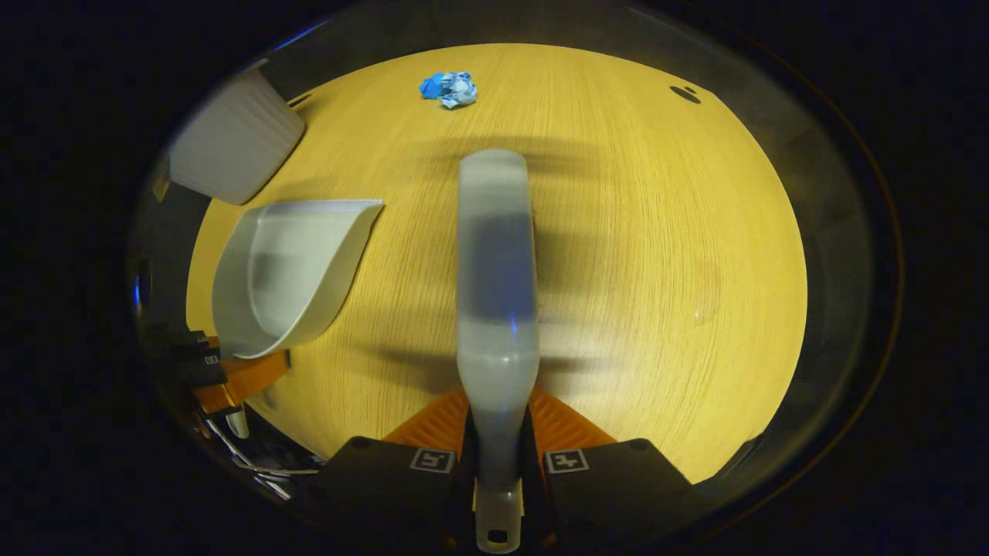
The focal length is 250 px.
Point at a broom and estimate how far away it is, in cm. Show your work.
Position in the image: (497, 270)
Endpoints: (457, 353), (538, 351)
Apparent size = √((538 - 457)² + (353 - 351)²) = 81 px
Real size ≈ 3.5 cm
Distance from the camera = focal length × real size / apparent size = 250 × 3.5 / 81 = 10.8 cm
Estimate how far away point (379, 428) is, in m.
0.145
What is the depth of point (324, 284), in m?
0.134
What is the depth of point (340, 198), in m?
0.177
